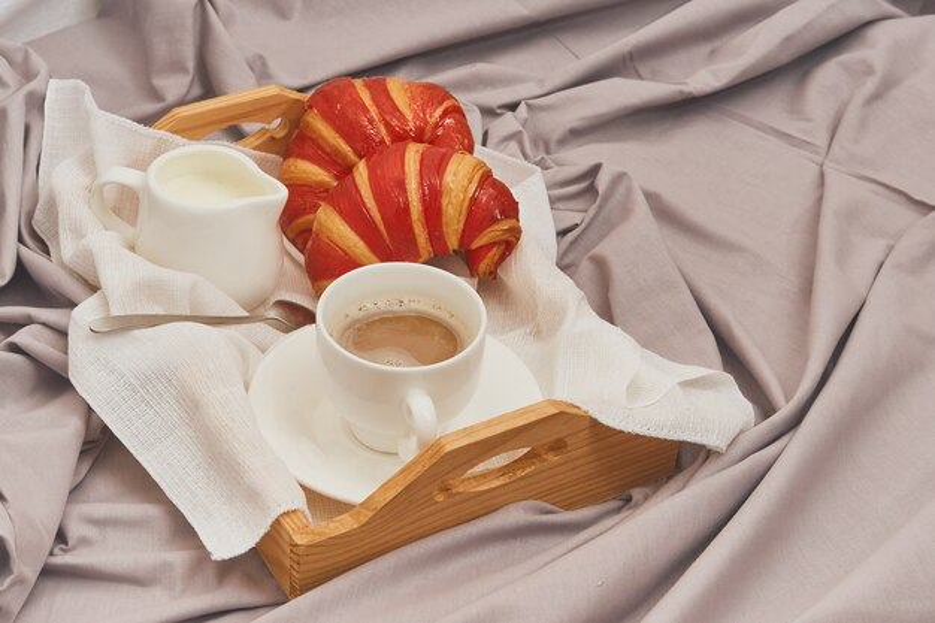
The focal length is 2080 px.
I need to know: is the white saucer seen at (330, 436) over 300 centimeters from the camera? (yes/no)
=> No.
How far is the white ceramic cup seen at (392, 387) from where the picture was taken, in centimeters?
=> 103
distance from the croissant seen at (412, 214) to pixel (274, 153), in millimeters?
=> 157
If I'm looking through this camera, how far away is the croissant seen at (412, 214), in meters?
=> 1.15
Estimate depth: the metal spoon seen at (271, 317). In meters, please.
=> 1.15
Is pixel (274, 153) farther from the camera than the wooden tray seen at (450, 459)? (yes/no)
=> Yes.
